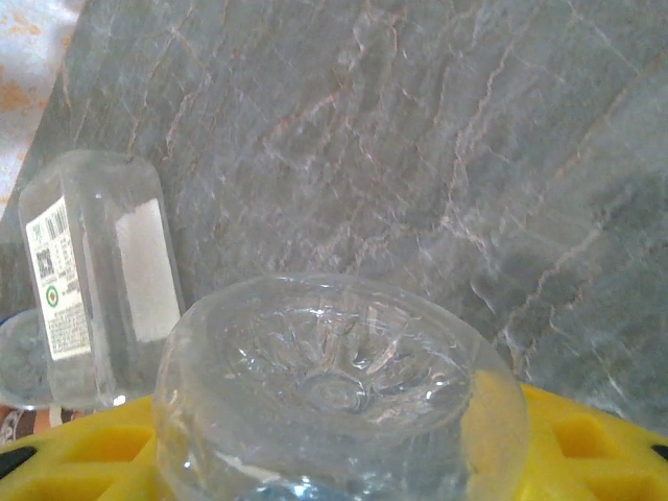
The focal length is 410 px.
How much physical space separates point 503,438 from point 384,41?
0.474 feet

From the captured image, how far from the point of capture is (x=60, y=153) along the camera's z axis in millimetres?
342

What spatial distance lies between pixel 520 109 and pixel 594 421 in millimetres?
98

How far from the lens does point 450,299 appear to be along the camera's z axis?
148 mm

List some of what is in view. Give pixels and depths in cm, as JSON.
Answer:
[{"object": "flat bottle", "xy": [99, 271], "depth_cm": 20.9}]

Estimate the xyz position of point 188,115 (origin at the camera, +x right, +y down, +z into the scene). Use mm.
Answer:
(-86, -76, 234)

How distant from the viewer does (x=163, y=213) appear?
24.2 centimetres

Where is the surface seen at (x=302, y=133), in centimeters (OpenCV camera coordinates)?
(-1.6, -5.2, 18.5)

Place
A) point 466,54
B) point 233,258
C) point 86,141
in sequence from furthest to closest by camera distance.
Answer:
point 86,141 → point 233,258 → point 466,54

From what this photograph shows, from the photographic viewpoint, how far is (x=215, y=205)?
0.734 feet

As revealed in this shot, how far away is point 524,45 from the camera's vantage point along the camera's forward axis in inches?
5.06

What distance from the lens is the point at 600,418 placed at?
0.071m

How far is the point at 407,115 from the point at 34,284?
9.57 inches

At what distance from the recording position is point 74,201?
211 millimetres

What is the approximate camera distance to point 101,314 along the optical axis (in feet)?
0.680

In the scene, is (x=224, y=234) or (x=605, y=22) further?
(x=224, y=234)

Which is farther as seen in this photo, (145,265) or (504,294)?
(145,265)

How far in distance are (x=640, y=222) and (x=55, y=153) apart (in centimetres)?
41.0
